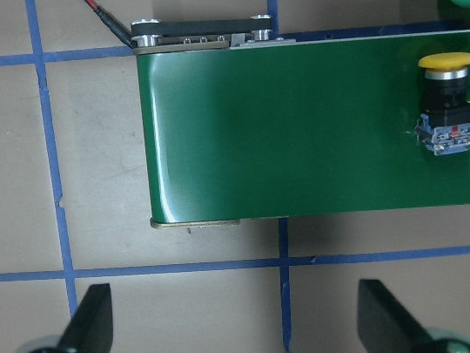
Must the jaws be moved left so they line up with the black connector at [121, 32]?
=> Yep
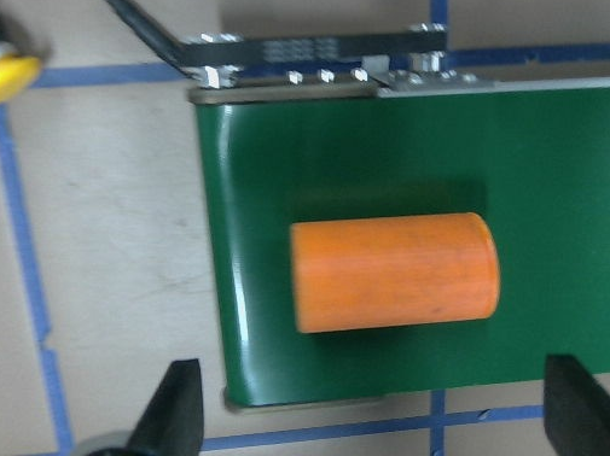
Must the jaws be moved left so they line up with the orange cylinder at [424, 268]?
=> Nope
